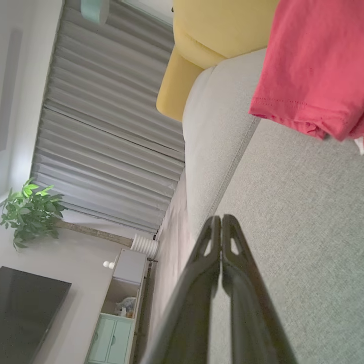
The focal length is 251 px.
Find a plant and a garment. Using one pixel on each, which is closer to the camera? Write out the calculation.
Plant: at (30, 211), depth ≈ 291.1 cm
Garment: at (335, 66), depth ≈ 18.0 cm
Depths: 18.0 < 291.1
Answer: garment
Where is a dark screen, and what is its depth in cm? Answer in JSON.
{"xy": [0, 316], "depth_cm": 211.1}
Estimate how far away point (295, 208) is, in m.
0.212
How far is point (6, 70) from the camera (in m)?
2.709
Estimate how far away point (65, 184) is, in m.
3.729
